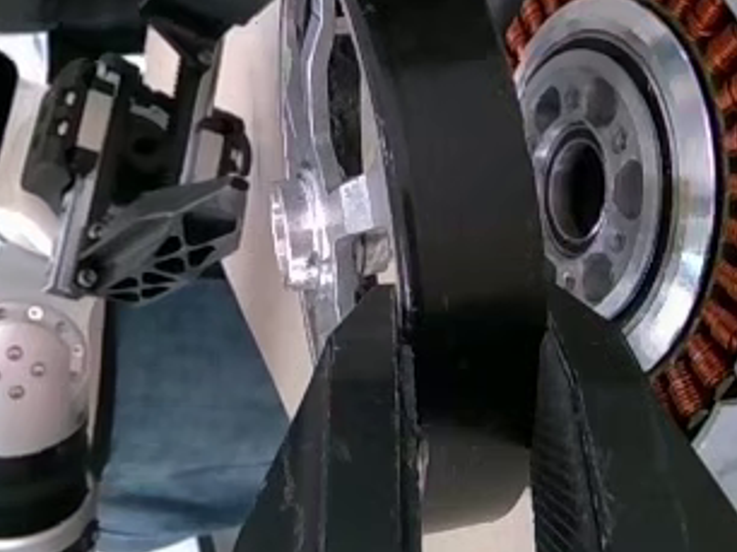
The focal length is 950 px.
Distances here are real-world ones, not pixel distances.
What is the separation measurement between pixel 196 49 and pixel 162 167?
0.04m

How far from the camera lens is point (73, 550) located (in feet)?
1.27

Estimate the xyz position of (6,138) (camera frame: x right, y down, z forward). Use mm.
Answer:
(-103, -39, 265)

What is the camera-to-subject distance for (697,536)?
6.9 centimetres

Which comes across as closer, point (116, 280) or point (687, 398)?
point (687, 398)

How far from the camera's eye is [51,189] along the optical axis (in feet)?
0.86

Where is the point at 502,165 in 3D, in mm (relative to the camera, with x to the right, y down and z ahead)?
(12, -10, 85)

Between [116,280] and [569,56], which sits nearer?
[569,56]

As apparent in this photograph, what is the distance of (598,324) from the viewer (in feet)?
0.29

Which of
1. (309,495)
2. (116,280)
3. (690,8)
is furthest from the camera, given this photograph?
(116,280)

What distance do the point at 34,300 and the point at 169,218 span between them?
0.491 ft

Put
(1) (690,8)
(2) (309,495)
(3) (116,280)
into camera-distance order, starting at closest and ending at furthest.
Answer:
(2) (309,495) < (1) (690,8) < (3) (116,280)

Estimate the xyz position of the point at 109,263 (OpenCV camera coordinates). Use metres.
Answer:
(-0.065, -0.003, 0.239)

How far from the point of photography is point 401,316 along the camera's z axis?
0.08m

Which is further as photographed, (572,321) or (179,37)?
(179,37)

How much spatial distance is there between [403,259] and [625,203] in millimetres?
67

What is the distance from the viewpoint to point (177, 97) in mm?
281

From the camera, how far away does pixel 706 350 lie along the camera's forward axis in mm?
122

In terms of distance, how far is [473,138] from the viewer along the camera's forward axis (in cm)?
8.4

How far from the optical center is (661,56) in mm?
129

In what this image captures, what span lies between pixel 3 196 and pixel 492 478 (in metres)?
0.20
